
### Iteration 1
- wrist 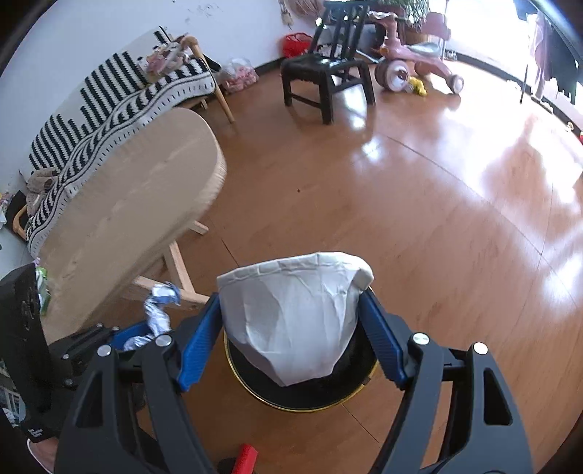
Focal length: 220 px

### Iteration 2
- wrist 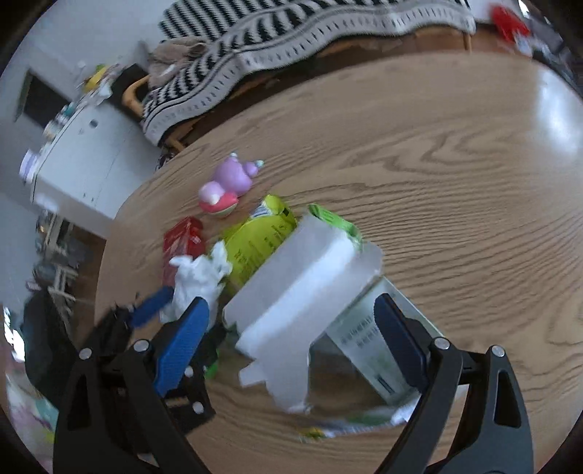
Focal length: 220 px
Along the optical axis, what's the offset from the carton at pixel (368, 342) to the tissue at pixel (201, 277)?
approximately 4.6 cm
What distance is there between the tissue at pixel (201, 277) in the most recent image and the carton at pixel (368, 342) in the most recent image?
approximately 13.5 cm
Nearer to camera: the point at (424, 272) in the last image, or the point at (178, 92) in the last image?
the point at (424, 272) in the last image
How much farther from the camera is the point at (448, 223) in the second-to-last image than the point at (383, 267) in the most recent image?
43.8 cm
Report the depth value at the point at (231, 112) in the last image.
approximately 117.3 cm
